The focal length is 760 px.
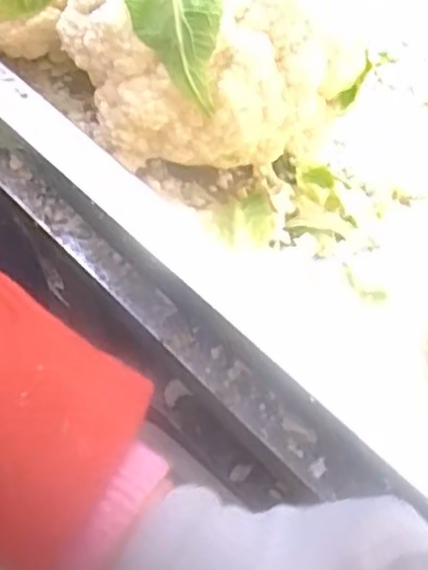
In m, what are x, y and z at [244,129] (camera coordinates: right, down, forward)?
(0.017, -0.088, 0.420)

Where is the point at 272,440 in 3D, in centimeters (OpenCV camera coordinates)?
(3.0, 7.9, 41.3)

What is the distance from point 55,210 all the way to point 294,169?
0.165 meters

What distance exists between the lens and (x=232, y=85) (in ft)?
1.309

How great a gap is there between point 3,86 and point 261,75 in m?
0.159

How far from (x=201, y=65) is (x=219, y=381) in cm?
17.3

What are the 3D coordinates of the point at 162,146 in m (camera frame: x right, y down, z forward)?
(-0.031, -0.084, 0.446)

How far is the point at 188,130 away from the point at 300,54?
0.077 m

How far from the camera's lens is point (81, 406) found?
268 mm

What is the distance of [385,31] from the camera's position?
604 millimetres

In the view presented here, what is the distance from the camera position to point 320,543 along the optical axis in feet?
0.817

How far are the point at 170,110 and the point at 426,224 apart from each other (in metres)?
0.199

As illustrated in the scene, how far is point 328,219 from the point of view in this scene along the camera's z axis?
48.7 cm

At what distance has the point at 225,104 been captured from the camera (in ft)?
1.320

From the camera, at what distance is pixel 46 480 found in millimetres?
256

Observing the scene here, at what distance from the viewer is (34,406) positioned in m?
0.263

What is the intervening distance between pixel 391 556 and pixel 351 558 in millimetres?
13

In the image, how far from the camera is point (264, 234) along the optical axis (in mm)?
464
